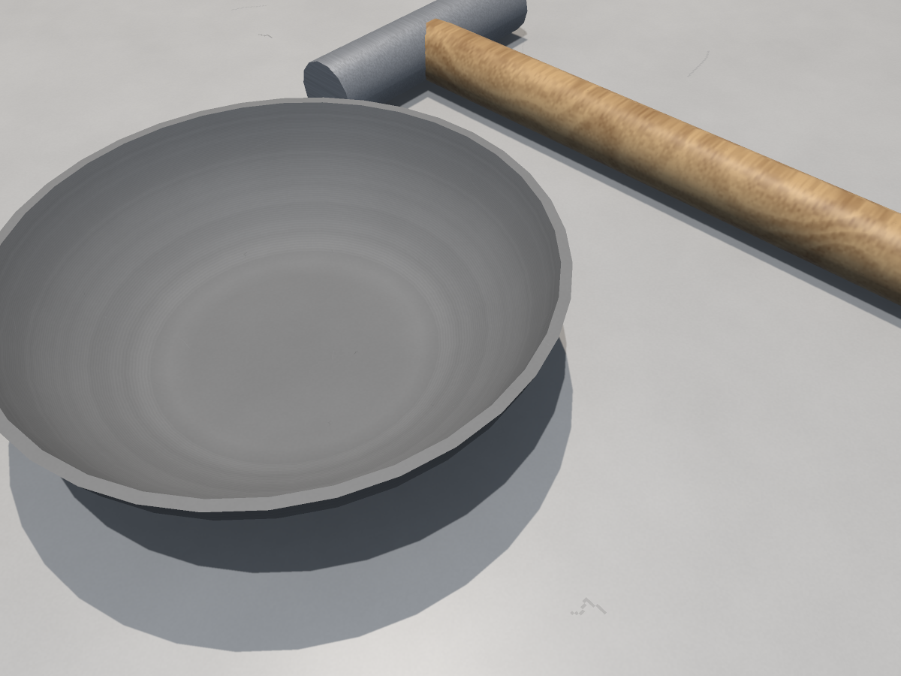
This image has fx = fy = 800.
Can you tell how far the bowl at (275, 306) is from the camera? No need to be exact. -> About 10 in.
Can you tell how far the point at (86, 263) is from the camera? No need to be exact. -> About 9 in.
Can you tell how far the point at (181, 264) is from the camera? No need to be exact. -> About 10 in.
